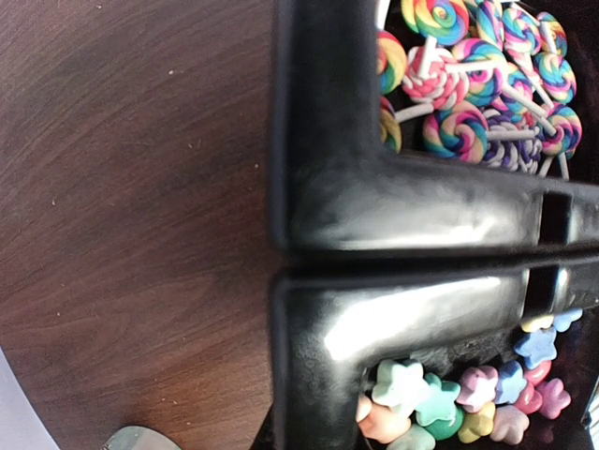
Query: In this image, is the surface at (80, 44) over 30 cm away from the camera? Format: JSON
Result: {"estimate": false}
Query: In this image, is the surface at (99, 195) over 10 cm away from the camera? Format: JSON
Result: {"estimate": true}
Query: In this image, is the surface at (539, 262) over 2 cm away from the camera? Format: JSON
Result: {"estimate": true}
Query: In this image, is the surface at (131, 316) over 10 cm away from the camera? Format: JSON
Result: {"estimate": true}
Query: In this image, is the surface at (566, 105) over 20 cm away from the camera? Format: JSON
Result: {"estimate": false}
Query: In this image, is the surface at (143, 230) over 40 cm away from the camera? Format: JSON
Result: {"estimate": false}
